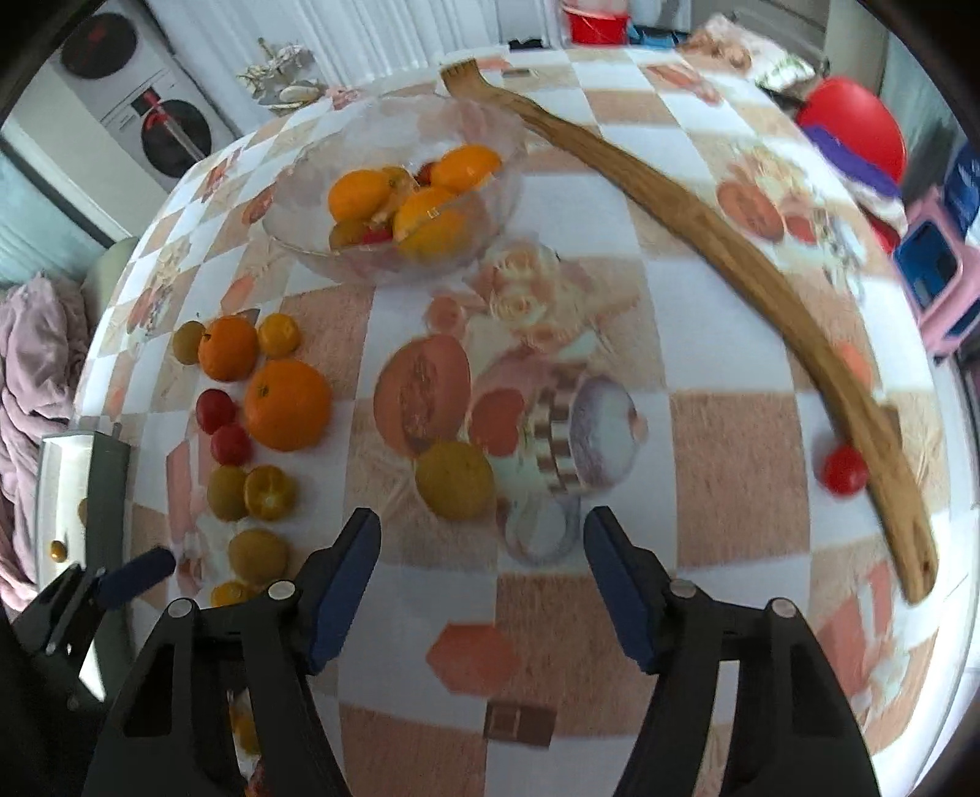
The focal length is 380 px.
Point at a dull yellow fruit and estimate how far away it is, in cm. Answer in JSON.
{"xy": [454, 474], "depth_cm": 11.4}
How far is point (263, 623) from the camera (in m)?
0.060
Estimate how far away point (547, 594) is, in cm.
11.8
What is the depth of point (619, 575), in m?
0.083
